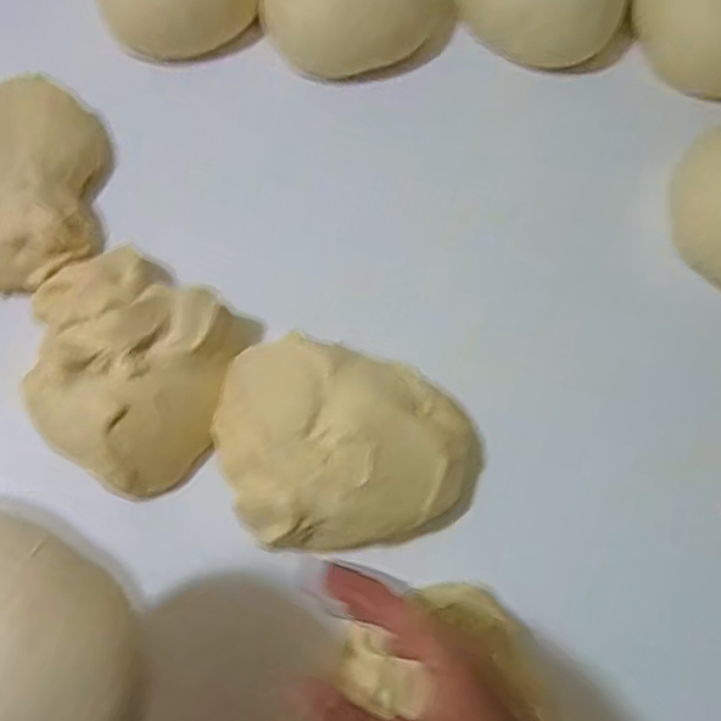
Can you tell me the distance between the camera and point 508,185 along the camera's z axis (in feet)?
2.66

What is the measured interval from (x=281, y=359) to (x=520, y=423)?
352 mm

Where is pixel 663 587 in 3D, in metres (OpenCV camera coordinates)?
(0.276, 0.219, 0.744)

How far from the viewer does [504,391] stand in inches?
33.03

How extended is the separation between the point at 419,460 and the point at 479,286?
0.32 m

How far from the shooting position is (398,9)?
2.416 ft

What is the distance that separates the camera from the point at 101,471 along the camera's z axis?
541 millimetres

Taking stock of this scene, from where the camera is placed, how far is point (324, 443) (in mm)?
552

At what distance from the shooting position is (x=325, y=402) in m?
0.57

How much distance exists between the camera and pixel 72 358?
1.772ft

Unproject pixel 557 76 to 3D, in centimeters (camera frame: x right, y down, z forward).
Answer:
(18.3, -28.0, 76.9)

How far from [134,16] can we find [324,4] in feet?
0.63

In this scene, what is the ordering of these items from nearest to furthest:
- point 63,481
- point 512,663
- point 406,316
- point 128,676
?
point 128,676, point 512,663, point 63,481, point 406,316

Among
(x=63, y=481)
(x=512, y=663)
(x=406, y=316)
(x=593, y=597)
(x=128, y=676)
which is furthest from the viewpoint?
(x=406, y=316)

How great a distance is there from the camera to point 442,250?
84.6 centimetres

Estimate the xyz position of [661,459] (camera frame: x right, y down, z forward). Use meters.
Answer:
(0.279, 0.098, 0.759)

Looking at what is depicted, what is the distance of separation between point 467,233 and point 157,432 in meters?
0.44

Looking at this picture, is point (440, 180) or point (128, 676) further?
point (440, 180)

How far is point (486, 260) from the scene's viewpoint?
83.2cm

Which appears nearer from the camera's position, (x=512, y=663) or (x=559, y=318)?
(x=512, y=663)

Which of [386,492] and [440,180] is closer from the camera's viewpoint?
[386,492]

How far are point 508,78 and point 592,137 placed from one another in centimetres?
10.3

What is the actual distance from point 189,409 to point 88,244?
197 millimetres
